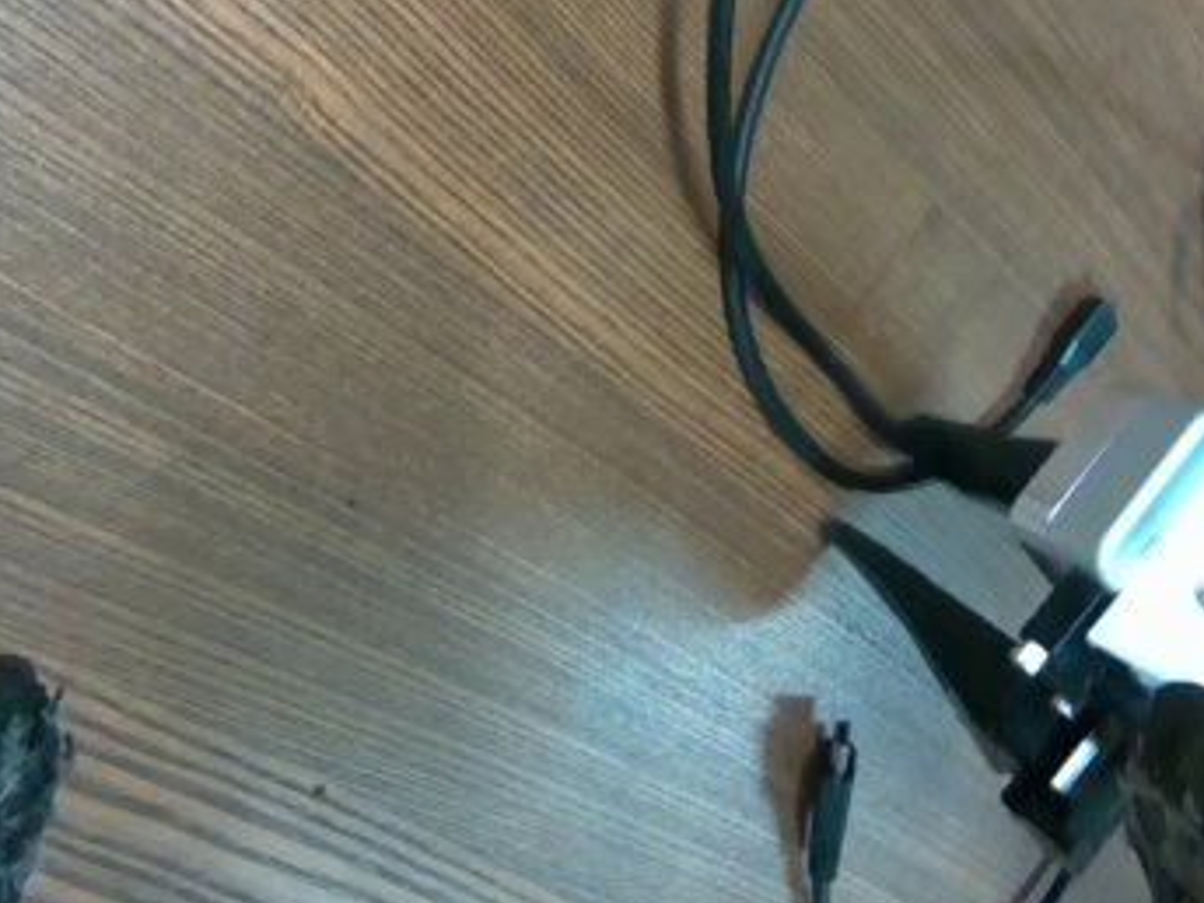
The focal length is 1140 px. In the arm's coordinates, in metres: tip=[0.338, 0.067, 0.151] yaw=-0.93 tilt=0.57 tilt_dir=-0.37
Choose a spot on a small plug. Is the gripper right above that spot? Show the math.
Small plug: at (834, 754)
Going straight down, the gripper lands at: (221, 364)
Error right in the image: about 0.180 m
Error up in the image: about -0.142 m
Image right, in the arm's axes = (cos(yaw), sin(yaw)) = (cos(-0.93), sin(-0.93)) = (0.598, -0.802)
Image up, in the arm's axes = (-sin(yaw), cos(yaw)) = (0.802, 0.598)
Move = error right * image right + error up * image up = 0.180 * (0.598, -0.802) + (-0.142) * (0.802, 0.598) = (-0.006, -0.229) m
Target = tip + move = (0.338, 0.067) + (-0.006, -0.229) = (0.332, -0.162) m
Distance to move = sqrt((-0.006)^2 + (-0.229)^2) = 0.229 m
Lined up (within 0.02 m)? 0.229 >= 0.02, so no
